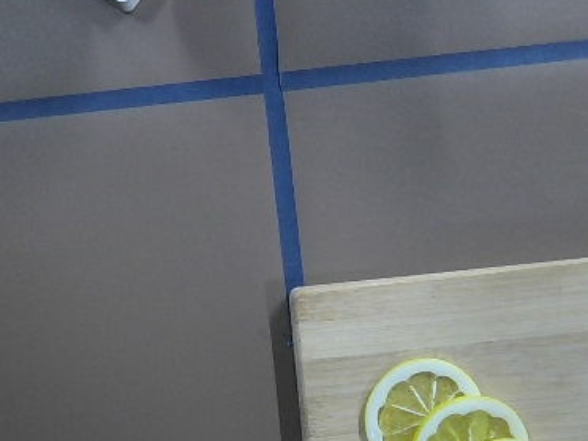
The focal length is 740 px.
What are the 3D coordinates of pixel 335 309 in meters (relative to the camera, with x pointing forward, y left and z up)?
(0.365, -0.021, -0.044)

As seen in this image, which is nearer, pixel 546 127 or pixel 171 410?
pixel 171 410

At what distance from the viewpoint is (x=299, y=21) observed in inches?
15.44

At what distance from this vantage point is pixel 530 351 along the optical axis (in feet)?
1.213

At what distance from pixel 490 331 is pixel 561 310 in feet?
0.122

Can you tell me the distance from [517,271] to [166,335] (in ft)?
0.592

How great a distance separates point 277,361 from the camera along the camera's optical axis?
14.80 inches

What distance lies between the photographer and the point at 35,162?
377 mm

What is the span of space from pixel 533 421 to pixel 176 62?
10.12 inches

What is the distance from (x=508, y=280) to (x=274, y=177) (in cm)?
12.9

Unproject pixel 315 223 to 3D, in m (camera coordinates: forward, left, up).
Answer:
(0.384, -0.011, -0.002)

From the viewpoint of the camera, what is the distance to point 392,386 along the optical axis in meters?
0.360

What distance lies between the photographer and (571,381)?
37.0 centimetres

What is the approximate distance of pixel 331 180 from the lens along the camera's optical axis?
386 mm

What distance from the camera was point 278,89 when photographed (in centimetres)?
38.9

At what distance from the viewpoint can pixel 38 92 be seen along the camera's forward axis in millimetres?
380

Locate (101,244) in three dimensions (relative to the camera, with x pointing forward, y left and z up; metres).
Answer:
(0.376, 0.099, -0.012)

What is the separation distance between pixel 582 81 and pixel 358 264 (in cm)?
15.1

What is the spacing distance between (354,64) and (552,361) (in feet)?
0.595
